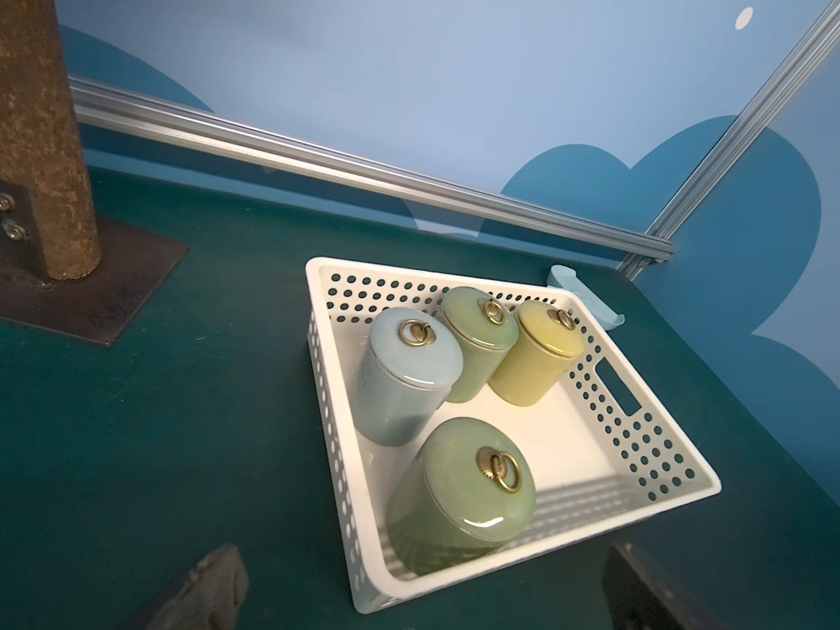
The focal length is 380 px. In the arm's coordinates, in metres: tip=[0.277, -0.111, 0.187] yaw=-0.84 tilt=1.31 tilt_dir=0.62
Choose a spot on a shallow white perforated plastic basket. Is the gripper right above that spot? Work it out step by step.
Shallow white perforated plastic basket: at (576, 438)
Going straight down, the gripper lands: below the image
Offset right in the image ≈ 0.246 m
Offset up in the image ≈ 0.197 m
Image right, in the arm's axes = (cos(yaw), sin(yaw)) = (cos(-0.84), sin(-0.84)) = (0.667, -0.745)
Image up, in the arm's axes = (-sin(yaw), cos(yaw)) = (0.745, 0.667)
Move = offset right × image right + offset up × image up = 0.246 × (0.667, -0.745) + 0.197 × (0.745, 0.667) = (0.311, -0.052) m
Goal = tip + move = (0.277, -0.111) + (0.311, -0.052) = (0.588, -0.163) m
Length of the move = √(0.311² + (-0.052)²) = 0.315 m
Lined up (within 0.02 m)? 0.315 ≥ 0.02, so no
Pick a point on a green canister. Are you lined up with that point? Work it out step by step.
Green canister: at (479, 320)
Going straight down, the gripper lands: below the image
Offset right in the image ≈ 0.084 m
Offset up in the image ≈ 0.213 m
Image right, in the arm's axes = (cos(yaw), sin(yaw)) = (cos(-0.84), sin(-0.84)) = (0.667, -0.745)
Image up, in the arm's axes = (-sin(yaw), cos(yaw)) = (0.745, 0.667)
Move = offset right × image right + offset up × image up = 0.084 × (0.667, -0.745) + 0.213 × (0.745, 0.667) = (0.215, 0.079) m
Goal = tip + move = (0.277, -0.111) + (0.215, 0.079) = (0.492, -0.032) m
Length of the move = √(0.215² + 0.079²) = 0.229 m
Lined up (within 0.02 m)? 0.229 ≥ 0.02, so no
